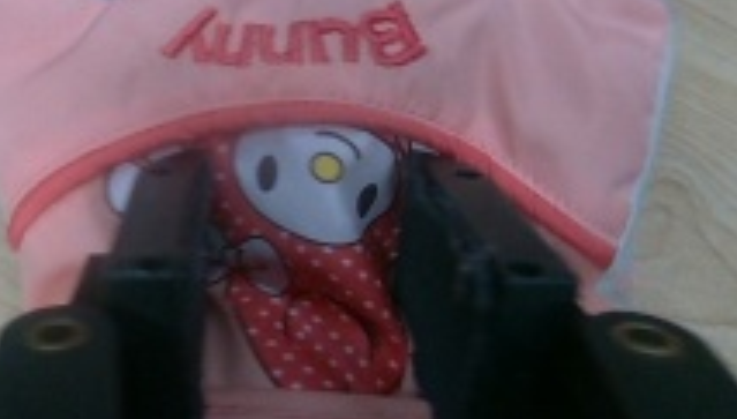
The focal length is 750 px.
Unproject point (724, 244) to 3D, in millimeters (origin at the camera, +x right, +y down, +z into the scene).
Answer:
(62, 6, 147)

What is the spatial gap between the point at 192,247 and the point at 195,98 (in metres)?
0.02

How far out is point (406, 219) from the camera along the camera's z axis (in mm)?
94

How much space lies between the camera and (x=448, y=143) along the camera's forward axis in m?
0.09

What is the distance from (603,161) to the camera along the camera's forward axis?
100 mm

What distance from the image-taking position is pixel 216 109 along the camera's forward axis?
3.43 inches

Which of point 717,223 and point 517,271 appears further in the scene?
point 717,223

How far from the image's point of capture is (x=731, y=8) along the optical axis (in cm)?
16.4

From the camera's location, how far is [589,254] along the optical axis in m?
0.10

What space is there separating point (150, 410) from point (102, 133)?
33 mm

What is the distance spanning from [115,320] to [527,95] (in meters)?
0.06

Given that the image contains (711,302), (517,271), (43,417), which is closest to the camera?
(43,417)

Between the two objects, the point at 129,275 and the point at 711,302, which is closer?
the point at 129,275

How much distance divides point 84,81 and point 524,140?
2.13 inches

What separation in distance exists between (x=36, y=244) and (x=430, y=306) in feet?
0.15

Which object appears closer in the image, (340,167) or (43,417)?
(43,417)

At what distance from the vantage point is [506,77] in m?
0.10

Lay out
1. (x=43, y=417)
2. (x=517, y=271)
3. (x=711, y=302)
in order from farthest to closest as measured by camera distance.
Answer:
(x=711, y=302)
(x=517, y=271)
(x=43, y=417)

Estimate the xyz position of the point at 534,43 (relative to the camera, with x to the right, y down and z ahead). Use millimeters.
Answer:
(20, -20, 97)

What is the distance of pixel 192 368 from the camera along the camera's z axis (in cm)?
7.5

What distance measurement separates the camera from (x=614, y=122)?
10.0cm

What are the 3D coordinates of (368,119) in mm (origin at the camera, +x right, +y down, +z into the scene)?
(0, -11, 91)
